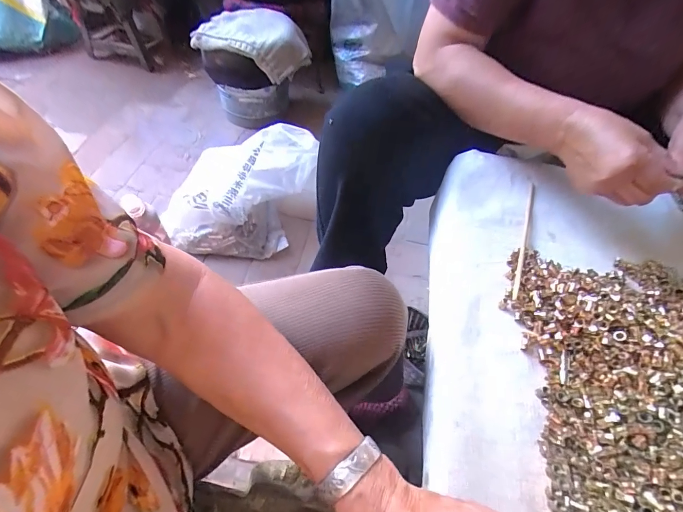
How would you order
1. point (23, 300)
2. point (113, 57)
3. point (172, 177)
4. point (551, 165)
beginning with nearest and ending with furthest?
1. point (23, 300)
2. point (551, 165)
3. point (172, 177)
4. point (113, 57)

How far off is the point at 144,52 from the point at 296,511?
1.593 metres

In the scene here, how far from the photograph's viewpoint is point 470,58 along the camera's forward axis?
48.9cm

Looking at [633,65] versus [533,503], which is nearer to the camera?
[533,503]

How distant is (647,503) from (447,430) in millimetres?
147

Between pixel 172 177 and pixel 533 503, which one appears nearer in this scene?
pixel 533 503

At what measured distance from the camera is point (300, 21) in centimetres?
118.7

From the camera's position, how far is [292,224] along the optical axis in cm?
100.1

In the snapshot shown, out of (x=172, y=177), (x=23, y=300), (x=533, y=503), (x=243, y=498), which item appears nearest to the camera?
(x=23, y=300)

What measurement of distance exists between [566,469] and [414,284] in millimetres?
628

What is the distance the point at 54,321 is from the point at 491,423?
1.049 feet

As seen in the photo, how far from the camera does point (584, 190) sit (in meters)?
0.433

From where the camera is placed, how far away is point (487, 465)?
11.67 inches

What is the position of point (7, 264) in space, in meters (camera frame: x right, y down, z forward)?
(-0.141, 0.004, 0.155)

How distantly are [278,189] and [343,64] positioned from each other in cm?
58.1

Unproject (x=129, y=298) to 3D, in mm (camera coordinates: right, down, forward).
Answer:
(-130, 26, 225)

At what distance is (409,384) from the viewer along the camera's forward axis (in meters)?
0.728

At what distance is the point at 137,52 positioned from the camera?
4.543ft

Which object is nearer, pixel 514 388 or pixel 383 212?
pixel 514 388

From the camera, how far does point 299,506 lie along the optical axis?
1.241 feet

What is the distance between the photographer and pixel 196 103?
1243 millimetres

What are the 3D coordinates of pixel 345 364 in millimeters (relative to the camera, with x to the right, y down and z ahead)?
(4, 100, 339)

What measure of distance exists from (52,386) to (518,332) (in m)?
0.370
